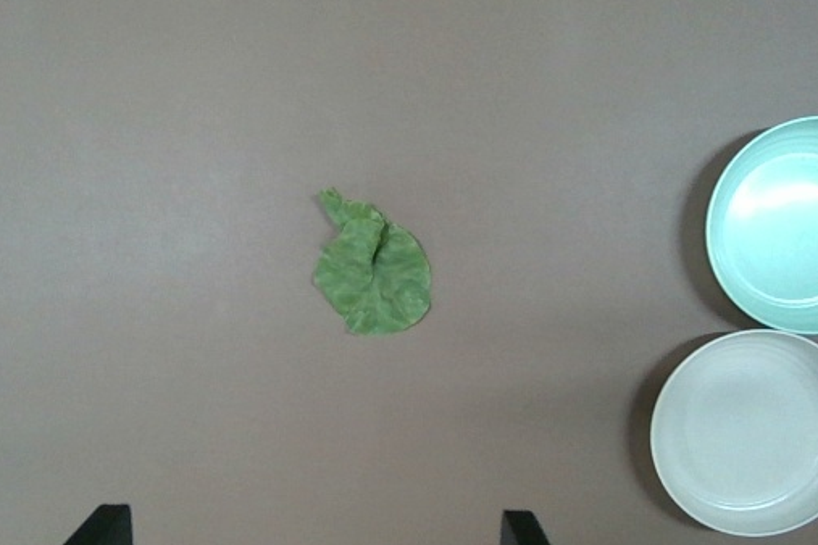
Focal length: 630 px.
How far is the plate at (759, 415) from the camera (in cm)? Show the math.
Real span: about 19.7 cm
Edge pixels: (758, 331), (758, 534)
Span in pixels = 534 - 331 = 203 px
Depth = focal length * real span / span in pixels = 630 * 19.7 / 203 = 61.1 cm
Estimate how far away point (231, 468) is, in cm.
62.6
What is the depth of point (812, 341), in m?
0.598
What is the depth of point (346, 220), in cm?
59.3
